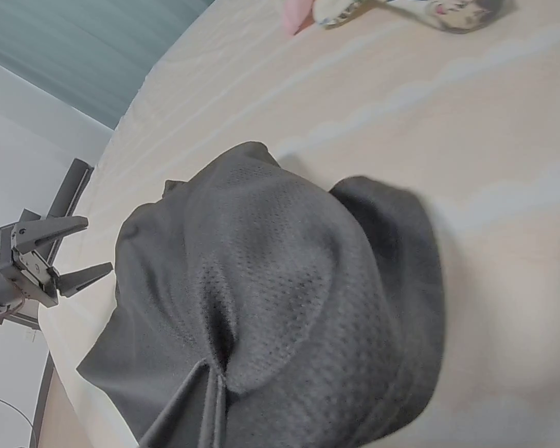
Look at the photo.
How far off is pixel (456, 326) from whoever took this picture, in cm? 8.7 cm.
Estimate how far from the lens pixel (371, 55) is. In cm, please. 17.0 cm.
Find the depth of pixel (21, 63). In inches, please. 54.5 in.
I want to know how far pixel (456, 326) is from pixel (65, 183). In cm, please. 270.3 cm.
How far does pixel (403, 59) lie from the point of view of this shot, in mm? 150 mm.
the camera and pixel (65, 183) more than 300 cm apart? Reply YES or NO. NO.
